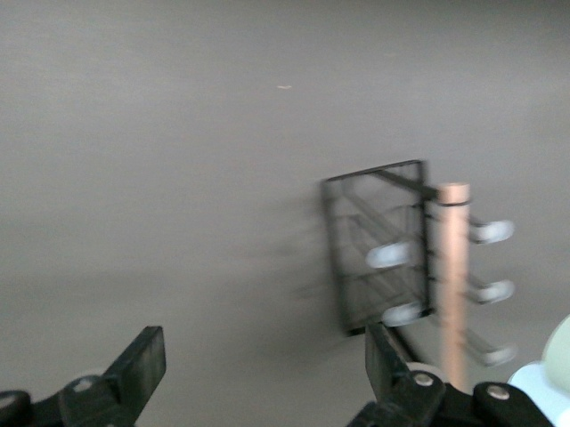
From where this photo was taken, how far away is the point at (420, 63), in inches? About 16.4 in
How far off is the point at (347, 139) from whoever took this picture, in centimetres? About 42.7 cm
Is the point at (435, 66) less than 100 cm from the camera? Yes
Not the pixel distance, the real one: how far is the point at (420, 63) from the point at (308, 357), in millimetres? About 420 mm
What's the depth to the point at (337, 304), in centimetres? About 48.3 cm
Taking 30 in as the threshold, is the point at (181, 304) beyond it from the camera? No
